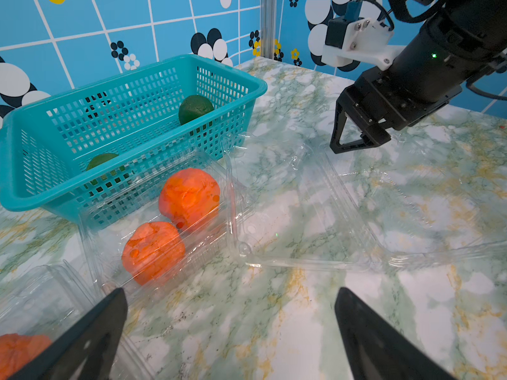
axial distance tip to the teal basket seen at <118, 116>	0.38 metres
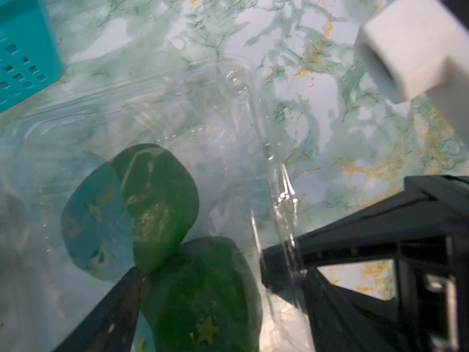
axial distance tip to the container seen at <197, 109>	0.15 metres
